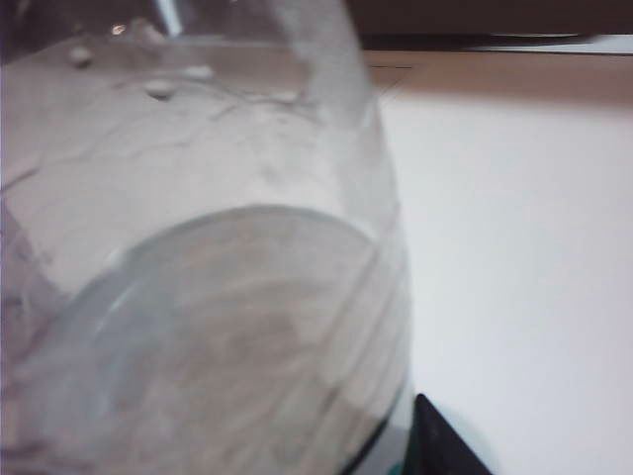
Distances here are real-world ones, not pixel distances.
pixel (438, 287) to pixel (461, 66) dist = 299 mm.
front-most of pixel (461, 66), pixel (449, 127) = Pixel (449, 127).
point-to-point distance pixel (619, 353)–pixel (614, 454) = 45 mm.
